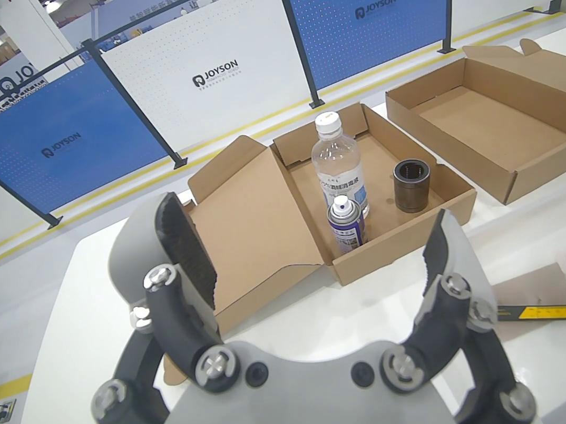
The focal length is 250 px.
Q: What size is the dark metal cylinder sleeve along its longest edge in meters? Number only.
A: 0.083
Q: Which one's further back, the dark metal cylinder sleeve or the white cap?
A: dark metal cylinder sleeve
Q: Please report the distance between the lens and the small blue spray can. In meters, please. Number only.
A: 0.304
